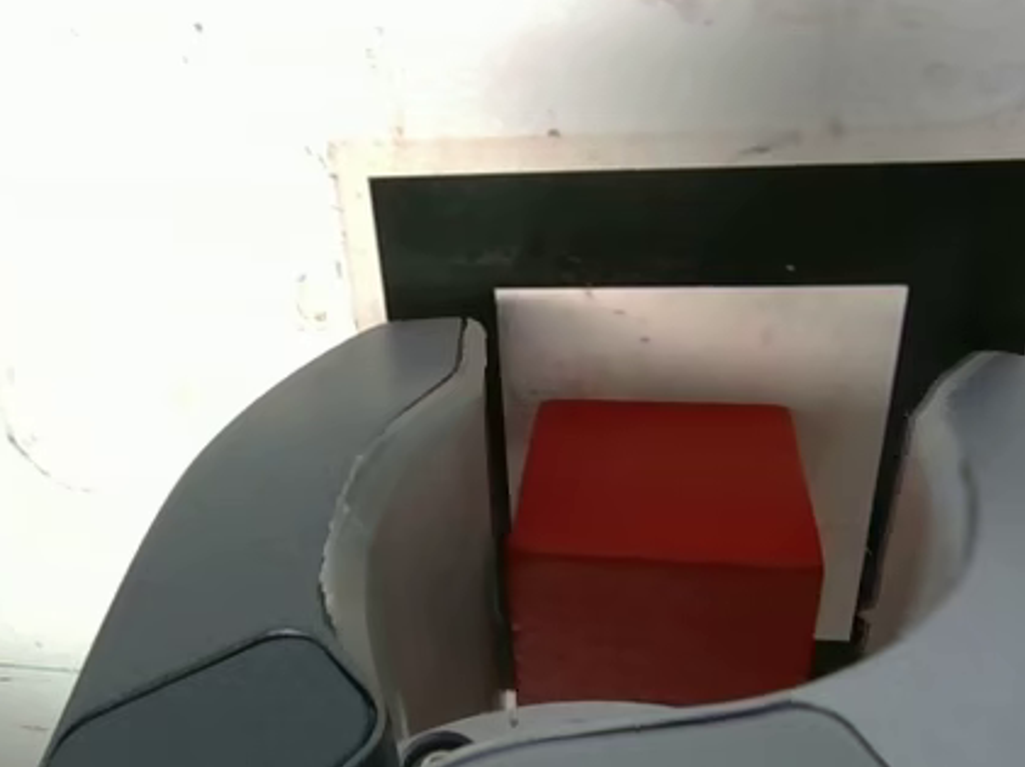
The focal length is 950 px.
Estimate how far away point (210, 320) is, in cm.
16.0
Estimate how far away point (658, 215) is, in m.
0.139
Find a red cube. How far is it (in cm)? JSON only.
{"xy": [665, 544], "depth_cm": 12.3}
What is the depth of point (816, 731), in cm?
6.0
